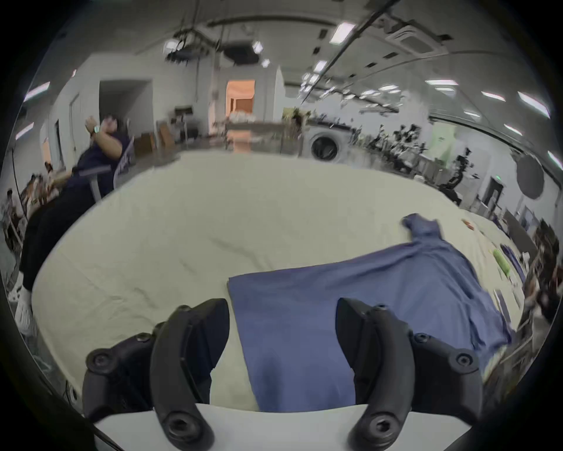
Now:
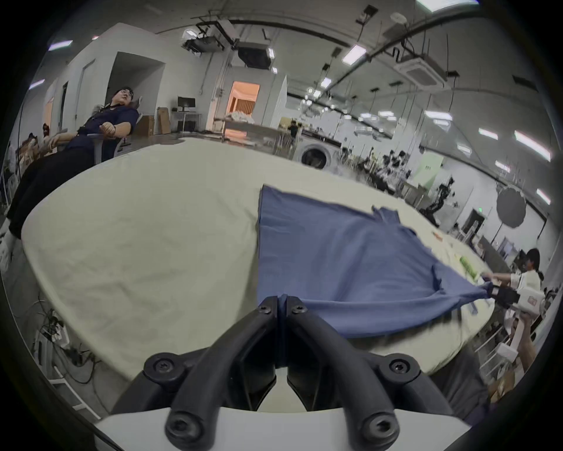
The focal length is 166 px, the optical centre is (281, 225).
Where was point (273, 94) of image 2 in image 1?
[269, 87]
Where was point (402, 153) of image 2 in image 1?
[413, 127]
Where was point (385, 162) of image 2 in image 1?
[397, 138]
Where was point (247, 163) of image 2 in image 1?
[249, 181]
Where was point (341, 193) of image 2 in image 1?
[368, 198]
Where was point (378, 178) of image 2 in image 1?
[393, 156]
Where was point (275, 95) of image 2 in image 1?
[271, 87]
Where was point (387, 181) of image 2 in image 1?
[402, 158]
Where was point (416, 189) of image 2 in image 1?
[433, 163]
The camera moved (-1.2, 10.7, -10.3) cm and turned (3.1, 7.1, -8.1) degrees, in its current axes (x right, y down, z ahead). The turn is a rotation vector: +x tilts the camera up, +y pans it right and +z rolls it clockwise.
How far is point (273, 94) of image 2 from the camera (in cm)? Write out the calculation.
Match in image 1: (269, 87)
Lens distortion: too large to triangulate
Depth by eye ≈ 524.7 cm
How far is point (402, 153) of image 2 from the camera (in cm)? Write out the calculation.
Match in image 1: (413, 127)
Lens distortion: too large to triangulate
Depth by eye ≈ 395.0 cm
